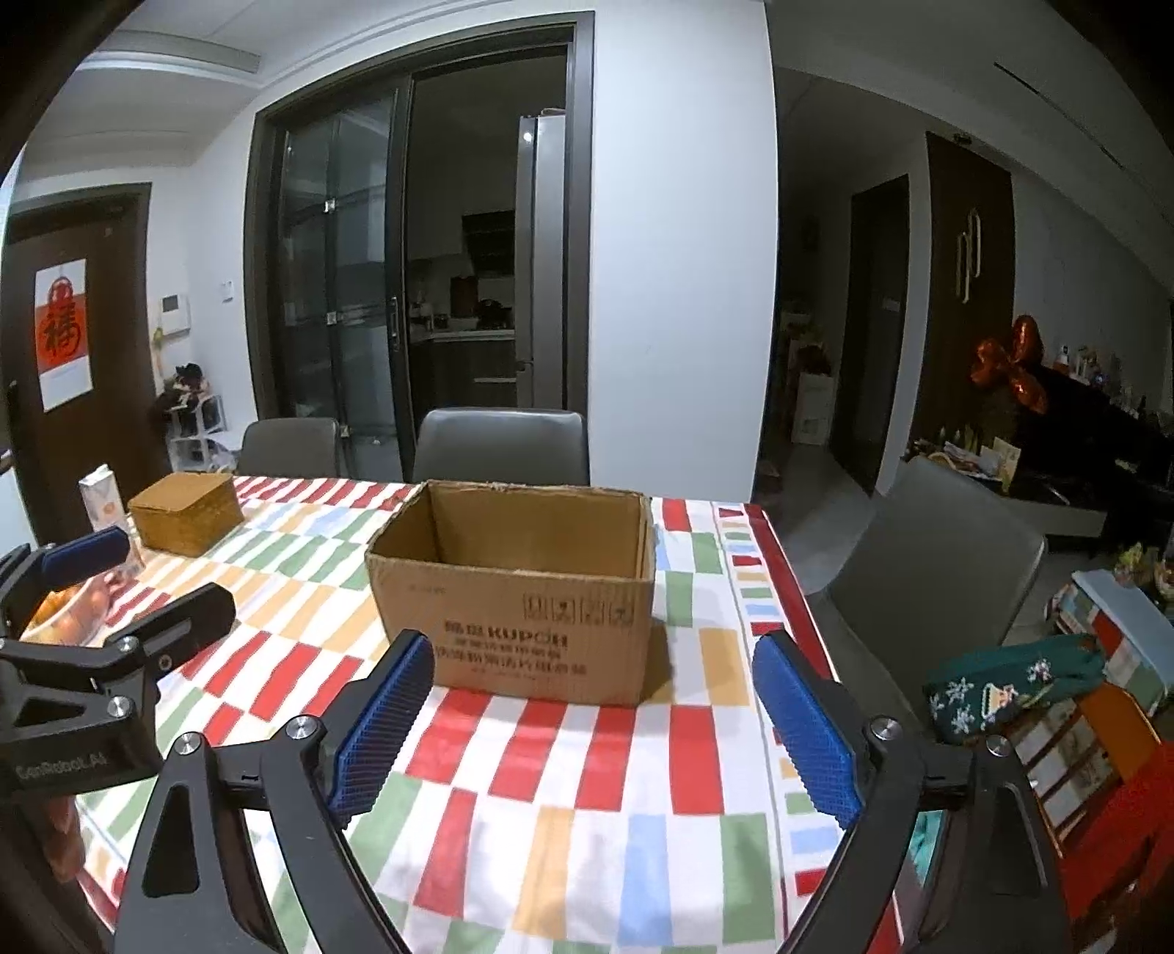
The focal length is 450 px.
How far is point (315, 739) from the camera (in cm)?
6.9
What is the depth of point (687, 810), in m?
0.286
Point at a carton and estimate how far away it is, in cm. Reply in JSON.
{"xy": [527, 588], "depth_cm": 32.2}
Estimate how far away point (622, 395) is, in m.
1.470
